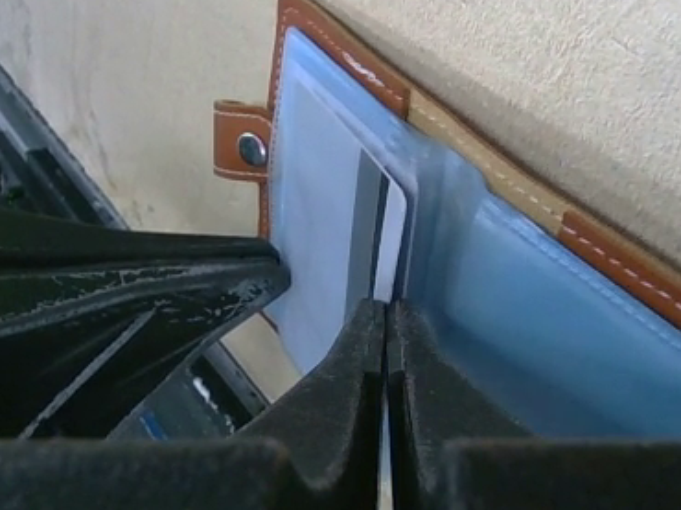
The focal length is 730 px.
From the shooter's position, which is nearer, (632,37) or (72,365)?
(632,37)

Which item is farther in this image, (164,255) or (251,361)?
(251,361)

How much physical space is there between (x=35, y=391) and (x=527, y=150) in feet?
0.43

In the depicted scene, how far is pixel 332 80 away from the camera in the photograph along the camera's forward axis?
0.16m

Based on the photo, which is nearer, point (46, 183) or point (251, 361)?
point (251, 361)

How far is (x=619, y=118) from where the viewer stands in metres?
0.11

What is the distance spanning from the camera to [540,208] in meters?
0.12

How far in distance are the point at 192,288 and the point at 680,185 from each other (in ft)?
0.40

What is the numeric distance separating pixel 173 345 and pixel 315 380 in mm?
105

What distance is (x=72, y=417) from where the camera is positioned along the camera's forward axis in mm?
192

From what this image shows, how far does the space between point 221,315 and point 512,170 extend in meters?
0.10

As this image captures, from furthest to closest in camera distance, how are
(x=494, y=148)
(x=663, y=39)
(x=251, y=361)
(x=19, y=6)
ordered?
(x=19, y=6), (x=251, y=361), (x=494, y=148), (x=663, y=39)

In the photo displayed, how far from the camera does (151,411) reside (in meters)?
0.36

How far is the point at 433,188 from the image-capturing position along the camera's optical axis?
0.454 ft

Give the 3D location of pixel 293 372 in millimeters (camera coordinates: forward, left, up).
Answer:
(234, 15, -38)

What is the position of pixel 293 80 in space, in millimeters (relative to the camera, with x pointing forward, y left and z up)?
(173, 11, 42)

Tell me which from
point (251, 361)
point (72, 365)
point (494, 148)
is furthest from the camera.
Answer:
point (251, 361)

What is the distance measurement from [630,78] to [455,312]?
0.189 ft

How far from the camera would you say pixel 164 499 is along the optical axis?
34mm

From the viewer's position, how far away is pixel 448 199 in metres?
0.14

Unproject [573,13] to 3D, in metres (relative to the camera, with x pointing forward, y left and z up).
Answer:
(0.116, -0.039, 0.040)

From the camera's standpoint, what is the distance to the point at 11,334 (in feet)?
0.56

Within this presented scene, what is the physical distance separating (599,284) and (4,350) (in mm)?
133
